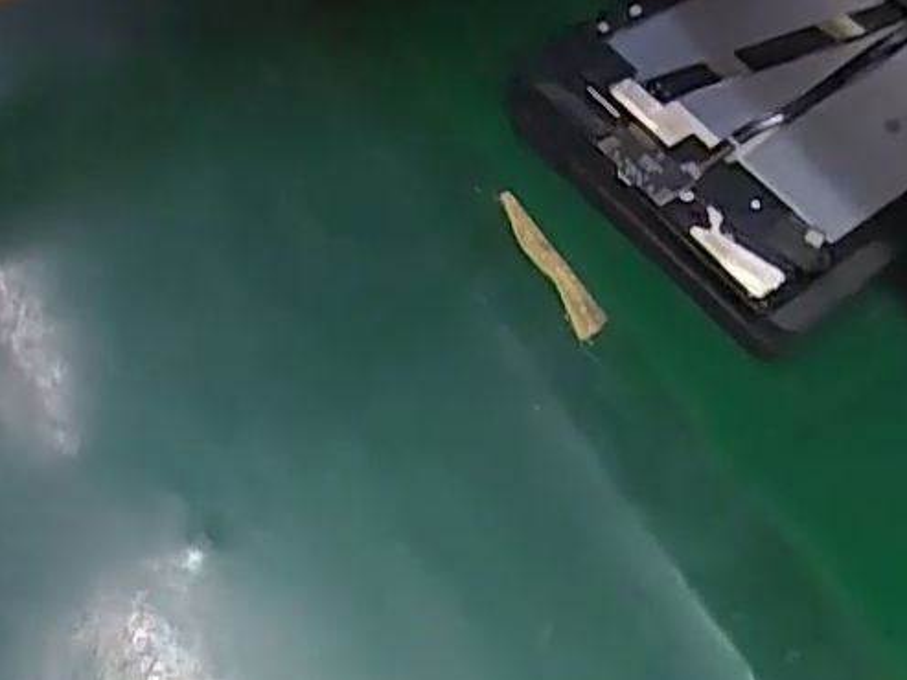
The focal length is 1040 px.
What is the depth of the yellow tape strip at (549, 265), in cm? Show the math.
Endpoints: (505, 191), (597, 336)
Physical size: about 6.7 cm
Size in pixels = sqrt((597 - 505)^2 + (336 - 191)^2) = 172 px
Depth = focal length * physical size / size in pixels = 1040 * 6.7 / 172 = 40.5 cm
